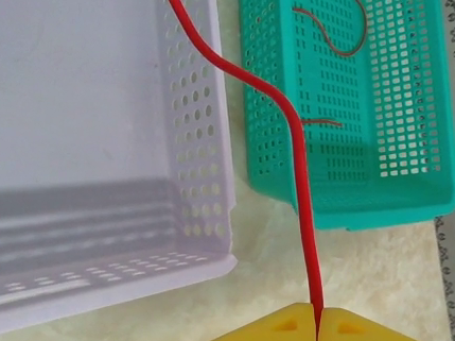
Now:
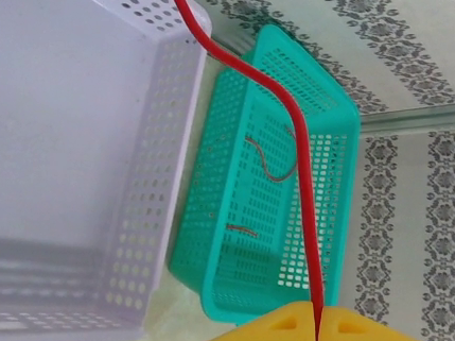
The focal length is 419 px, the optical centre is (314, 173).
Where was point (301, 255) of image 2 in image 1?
[400, 136]
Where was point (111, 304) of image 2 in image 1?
[191, 237]
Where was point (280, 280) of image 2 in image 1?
[383, 172]
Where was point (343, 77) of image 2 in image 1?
out of view
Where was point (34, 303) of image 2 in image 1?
[103, 254]
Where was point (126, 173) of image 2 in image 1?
[161, 80]
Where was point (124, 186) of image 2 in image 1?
[163, 96]
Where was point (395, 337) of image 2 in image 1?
on the gripper
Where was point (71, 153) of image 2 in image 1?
[82, 67]
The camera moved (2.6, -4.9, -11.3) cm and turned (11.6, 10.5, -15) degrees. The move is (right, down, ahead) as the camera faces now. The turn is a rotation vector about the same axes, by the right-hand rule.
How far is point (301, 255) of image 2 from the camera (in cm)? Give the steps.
Match in image 1: (400, 136)
Lens distortion: small
With the camera's turn undone = (400, 136) rotated by (-11.6, -10.5, 15) degrees = (318, 234)
Shift in y = 234 - 255 = -21 px
Pixels from centre = 234 - 173 = 61 px
Depth = (focal length * move down - pixels from centre * move ahead) / shift = (419 * (-4.9) - 61 * (-11.3)) / (-21) = (-2053.1 - (-689.3)) / (-21) = -1363.8 / (-21) = 64.9 cm
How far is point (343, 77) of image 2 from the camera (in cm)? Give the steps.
Match in image 1: out of view, so can't triangulate
Estimated depth: about 69.5 cm
